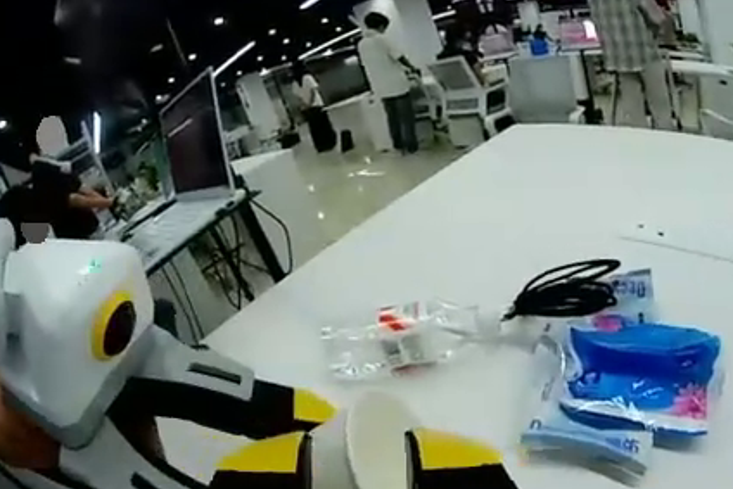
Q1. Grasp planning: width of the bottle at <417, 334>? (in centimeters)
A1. About 5.8 cm

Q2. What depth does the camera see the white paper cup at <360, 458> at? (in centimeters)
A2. About 12.0 cm

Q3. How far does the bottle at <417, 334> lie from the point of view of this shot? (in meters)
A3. About 0.318 m

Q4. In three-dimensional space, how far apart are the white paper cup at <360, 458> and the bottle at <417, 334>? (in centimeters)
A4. About 20.5 cm

